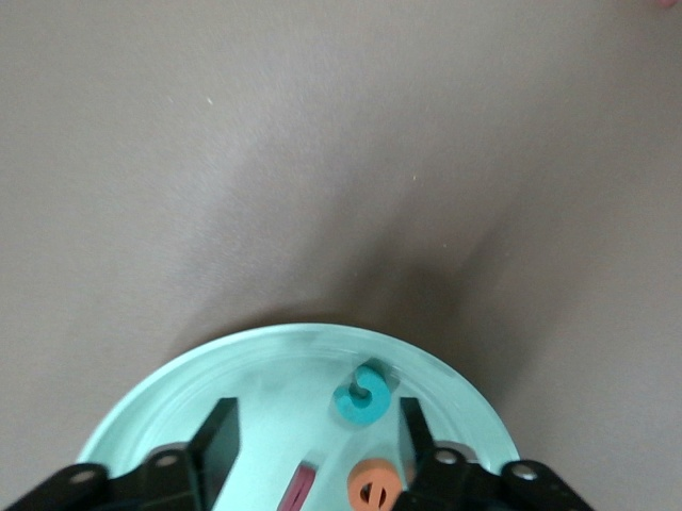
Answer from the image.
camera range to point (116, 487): 4.2 in
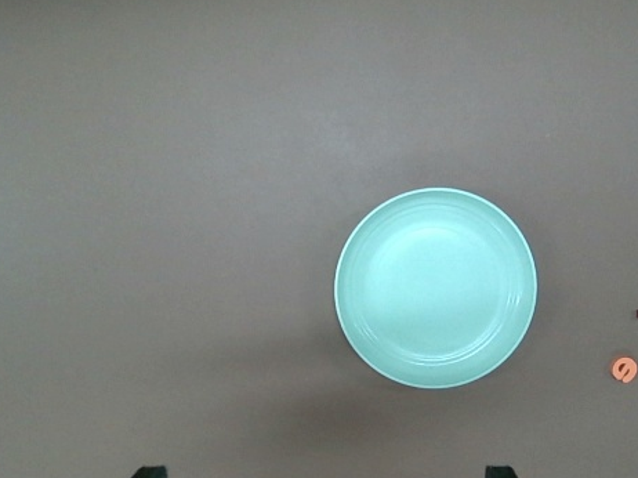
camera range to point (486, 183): 20.8 in
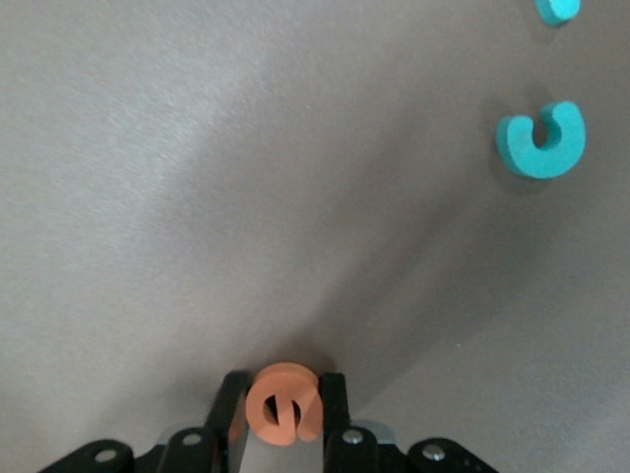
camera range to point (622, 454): 6.6 in
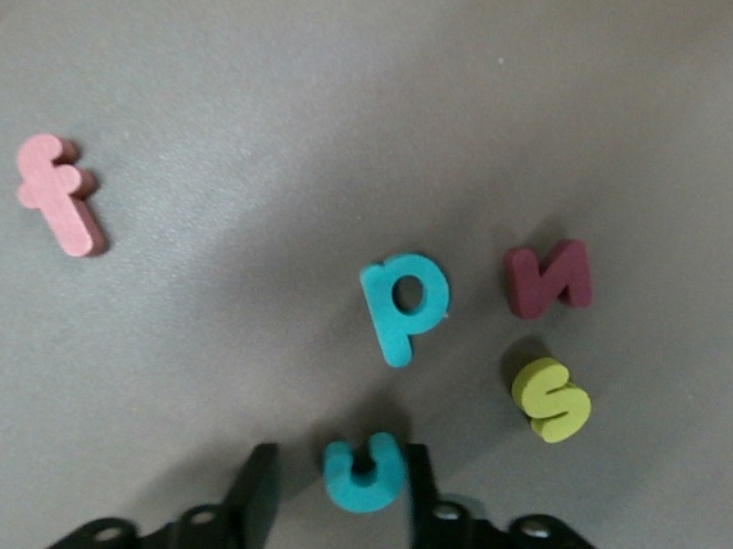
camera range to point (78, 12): 5.4 in
